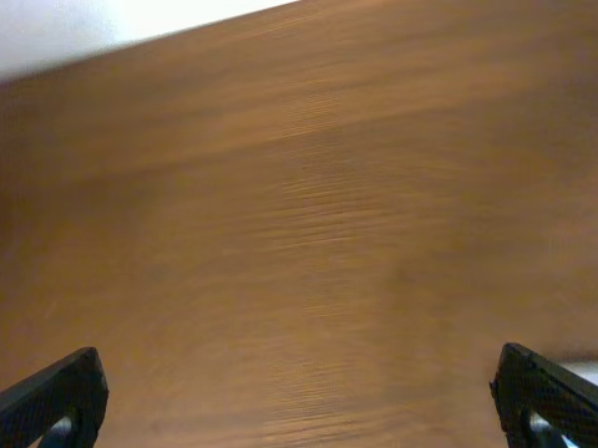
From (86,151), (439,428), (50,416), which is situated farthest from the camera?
(86,151)

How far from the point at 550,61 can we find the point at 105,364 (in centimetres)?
47.5

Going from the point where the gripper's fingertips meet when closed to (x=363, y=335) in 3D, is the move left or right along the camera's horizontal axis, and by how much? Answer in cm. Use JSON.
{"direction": "right", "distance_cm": 5.1}

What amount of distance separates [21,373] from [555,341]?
0.455m

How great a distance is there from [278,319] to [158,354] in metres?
0.110

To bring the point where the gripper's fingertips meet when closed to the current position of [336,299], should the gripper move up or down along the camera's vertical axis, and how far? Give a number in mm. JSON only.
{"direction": "down", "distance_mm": 28}

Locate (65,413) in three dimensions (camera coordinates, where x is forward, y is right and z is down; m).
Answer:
(0.080, -0.046, 0.038)

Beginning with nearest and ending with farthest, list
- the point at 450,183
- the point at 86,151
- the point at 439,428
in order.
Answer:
the point at 439,428 < the point at 450,183 < the point at 86,151

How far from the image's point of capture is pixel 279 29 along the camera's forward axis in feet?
1.348

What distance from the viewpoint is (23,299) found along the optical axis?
39.0cm

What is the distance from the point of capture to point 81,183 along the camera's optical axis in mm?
409

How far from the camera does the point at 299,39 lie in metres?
0.404

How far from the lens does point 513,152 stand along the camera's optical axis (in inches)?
13.28

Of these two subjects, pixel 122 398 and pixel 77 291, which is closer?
pixel 122 398

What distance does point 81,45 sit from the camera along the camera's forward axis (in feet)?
1.444

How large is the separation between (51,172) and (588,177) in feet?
1.642

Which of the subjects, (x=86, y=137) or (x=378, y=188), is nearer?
(x=378, y=188)

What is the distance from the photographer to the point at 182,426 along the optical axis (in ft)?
1.092

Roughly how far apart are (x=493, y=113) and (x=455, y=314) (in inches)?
6.95

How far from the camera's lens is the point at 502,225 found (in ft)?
1.065

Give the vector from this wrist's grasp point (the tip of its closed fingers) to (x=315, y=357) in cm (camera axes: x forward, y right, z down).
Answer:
(23.1, 1.4, 7.4)

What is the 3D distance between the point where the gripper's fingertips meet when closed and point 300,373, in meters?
0.246

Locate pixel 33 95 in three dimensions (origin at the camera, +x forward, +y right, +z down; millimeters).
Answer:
(450, -296, -144)

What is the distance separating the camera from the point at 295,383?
0.325m

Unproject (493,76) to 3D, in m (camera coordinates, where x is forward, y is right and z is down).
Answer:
(0.357, 0.174, -0.132)

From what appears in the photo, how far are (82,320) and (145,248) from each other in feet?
0.285
